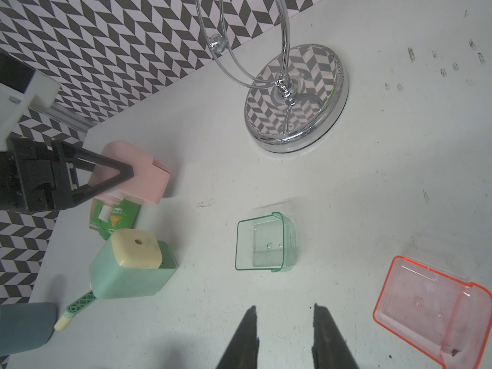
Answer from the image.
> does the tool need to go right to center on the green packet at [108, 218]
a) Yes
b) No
b)
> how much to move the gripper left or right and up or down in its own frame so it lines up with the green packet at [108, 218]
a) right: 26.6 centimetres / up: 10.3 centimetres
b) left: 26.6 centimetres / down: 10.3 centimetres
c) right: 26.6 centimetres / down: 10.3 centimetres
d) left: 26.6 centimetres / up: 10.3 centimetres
b)
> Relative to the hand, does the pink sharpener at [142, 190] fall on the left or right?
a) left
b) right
a)
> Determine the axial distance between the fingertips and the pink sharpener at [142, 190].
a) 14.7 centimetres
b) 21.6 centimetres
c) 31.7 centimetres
b)
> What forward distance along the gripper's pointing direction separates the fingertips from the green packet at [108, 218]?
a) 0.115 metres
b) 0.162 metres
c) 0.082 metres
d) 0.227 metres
d)
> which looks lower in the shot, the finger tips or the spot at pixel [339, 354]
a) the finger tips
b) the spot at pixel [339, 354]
b)
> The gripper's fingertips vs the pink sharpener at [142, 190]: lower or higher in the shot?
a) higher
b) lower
b)
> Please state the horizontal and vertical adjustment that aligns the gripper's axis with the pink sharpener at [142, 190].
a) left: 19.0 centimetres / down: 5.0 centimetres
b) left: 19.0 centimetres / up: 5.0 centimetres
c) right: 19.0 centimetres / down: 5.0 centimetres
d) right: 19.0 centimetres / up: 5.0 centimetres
a)
